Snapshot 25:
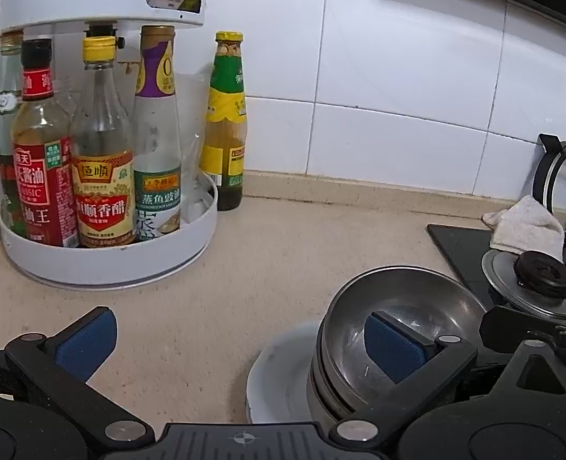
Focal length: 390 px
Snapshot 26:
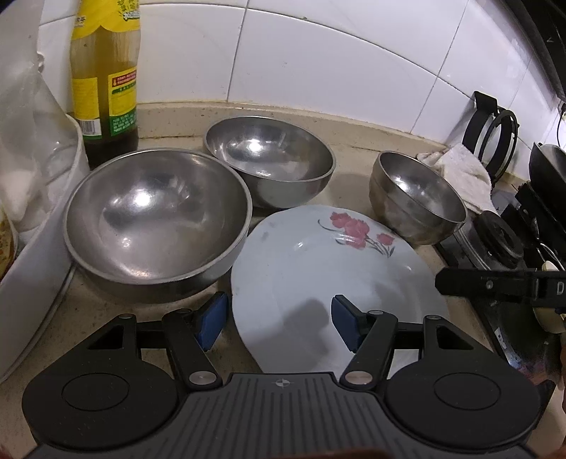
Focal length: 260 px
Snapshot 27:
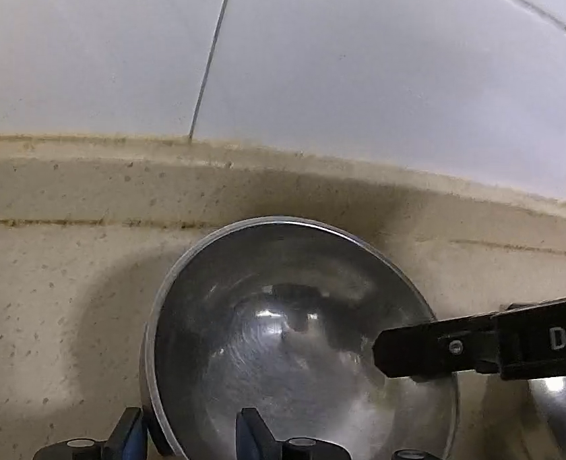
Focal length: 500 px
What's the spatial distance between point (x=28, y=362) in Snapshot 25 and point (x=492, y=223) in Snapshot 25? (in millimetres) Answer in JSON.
{"answer_mm": 740}
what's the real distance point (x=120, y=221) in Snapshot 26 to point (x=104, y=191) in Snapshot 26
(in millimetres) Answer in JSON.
{"answer_mm": 24}
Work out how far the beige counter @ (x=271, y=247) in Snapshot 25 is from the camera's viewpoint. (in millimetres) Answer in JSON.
{"answer_mm": 515}
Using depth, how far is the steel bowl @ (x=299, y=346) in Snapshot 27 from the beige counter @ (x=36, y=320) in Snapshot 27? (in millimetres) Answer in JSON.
{"answer_mm": 110}
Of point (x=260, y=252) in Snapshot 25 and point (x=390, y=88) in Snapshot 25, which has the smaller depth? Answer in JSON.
{"answer": "point (x=260, y=252) in Snapshot 25"}
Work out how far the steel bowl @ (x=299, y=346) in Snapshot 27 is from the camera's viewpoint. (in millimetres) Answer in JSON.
{"answer_mm": 192}
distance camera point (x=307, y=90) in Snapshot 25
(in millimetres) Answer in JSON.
{"answer_mm": 591}
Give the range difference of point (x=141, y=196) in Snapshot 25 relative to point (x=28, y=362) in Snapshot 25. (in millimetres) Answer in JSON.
{"answer_mm": 319}
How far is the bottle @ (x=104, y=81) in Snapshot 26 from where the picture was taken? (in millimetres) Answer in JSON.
{"answer_mm": 151}
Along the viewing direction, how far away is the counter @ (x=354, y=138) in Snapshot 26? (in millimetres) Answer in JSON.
{"answer_mm": 369}
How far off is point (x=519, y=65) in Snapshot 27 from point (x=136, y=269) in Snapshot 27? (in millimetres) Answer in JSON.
{"answer_mm": 239}
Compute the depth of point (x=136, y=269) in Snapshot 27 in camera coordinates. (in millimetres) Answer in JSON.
{"answer_mm": 228}
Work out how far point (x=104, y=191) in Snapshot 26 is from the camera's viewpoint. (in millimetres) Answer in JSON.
{"answer_mm": 142}
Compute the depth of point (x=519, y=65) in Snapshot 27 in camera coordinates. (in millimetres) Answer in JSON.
{"answer_mm": 258}
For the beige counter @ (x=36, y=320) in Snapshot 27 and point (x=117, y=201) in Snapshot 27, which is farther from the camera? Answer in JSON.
{"answer": "point (x=117, y=201) in Snapshot 27"}
